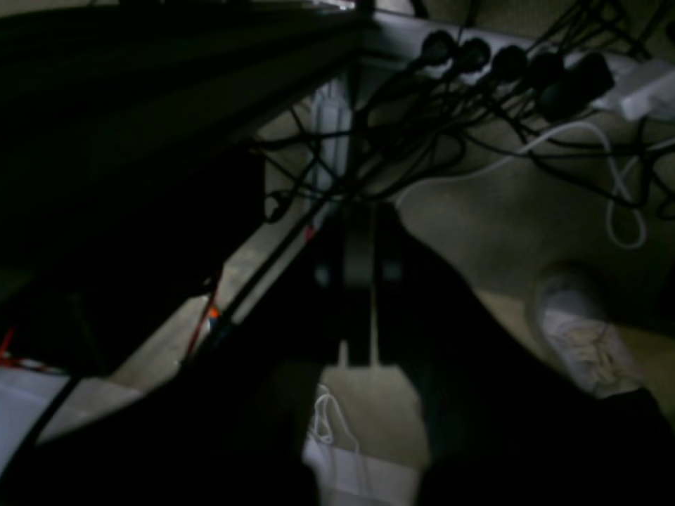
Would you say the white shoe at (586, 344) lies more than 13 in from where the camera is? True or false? true
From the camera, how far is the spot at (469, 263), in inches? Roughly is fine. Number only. 28
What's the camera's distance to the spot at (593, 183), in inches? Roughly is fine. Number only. 23
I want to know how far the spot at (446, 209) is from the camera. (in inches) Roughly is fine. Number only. 27
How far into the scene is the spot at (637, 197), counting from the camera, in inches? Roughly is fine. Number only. 23
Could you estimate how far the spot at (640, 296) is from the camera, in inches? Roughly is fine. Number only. 26
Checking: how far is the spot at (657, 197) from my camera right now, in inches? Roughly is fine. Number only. 22
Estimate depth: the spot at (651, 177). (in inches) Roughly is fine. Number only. 22
